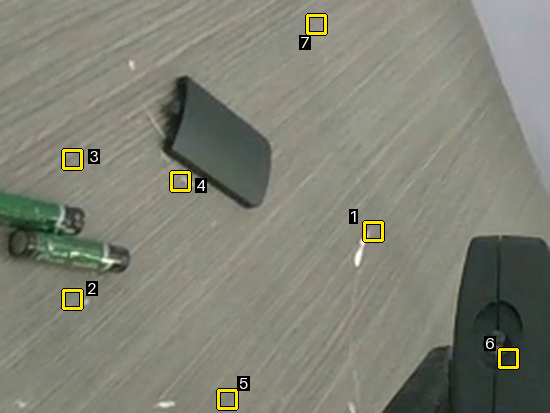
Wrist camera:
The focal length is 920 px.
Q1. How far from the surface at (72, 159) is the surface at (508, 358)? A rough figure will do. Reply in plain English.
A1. The surface at (508, 358) and the surface at (72, 159) are 287 millimeters apart.

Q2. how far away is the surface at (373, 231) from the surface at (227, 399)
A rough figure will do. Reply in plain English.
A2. The segment joining the surface at (227, 399) and the surface at (373, 231) has a length of 155 millimeters.

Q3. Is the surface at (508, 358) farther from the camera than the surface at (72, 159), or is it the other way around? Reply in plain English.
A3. Depth comparison of the surface at (508, 358) and the surface at (72, 159): the farther is the surface at (72, 159).

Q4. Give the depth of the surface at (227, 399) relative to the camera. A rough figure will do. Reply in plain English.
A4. The surface at (227, 399) sits 399 millimeters from the camera.

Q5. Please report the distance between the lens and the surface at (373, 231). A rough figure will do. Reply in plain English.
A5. The z-distance from the camera to the surface at (373, 231) is 518 millimeters.

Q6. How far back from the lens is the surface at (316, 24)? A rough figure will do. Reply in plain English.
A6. The range from the camera to the surface at (316, 24) is 523 millimeters.

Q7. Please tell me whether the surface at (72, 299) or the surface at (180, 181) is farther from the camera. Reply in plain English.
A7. Comparing how far the surface at (72, 299) and the surface at (180, 181) are from the camera, the farther is the surface at (180, 181).

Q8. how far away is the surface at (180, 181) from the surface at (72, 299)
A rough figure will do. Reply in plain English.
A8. Taking depth into account, the surface at (72, 299) and the surface at (180, 181) are 79 millimeters apart.

